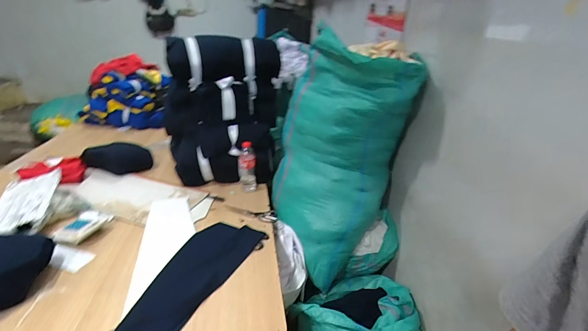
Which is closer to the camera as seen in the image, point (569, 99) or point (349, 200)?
point (569, 99)

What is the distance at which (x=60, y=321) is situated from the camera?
2.402 ft

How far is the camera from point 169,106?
4.541 ft

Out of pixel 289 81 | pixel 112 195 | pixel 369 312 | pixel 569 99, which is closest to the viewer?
pixel 569 99

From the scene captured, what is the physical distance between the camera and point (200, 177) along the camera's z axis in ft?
4.45

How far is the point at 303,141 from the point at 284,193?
9.30 inches

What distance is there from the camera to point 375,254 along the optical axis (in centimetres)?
131.2

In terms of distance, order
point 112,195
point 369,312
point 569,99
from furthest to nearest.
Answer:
point 112,195 → point 369,312 → point 569,99

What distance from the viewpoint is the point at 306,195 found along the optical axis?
1215 millimetres

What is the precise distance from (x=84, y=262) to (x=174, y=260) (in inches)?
10.01

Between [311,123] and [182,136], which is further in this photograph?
[182,136]

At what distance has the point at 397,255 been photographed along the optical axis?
1330mm

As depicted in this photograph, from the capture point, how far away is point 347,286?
4.246 feet

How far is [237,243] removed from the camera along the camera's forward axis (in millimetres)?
1058

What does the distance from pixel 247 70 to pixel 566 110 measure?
1277mm

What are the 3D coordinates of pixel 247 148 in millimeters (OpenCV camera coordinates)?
(-198, -71, 1308)

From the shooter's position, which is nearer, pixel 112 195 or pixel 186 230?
pixel 186 230

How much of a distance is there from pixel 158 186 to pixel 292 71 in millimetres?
1145

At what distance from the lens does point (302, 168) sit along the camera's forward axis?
1240mm

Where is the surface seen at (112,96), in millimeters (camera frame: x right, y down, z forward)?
(-1176, -446, 2006)

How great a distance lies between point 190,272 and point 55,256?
406 mm

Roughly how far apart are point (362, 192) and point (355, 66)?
0.47 metres

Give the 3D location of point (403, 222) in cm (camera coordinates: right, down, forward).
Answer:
(42.5, 22.1, 119.4)
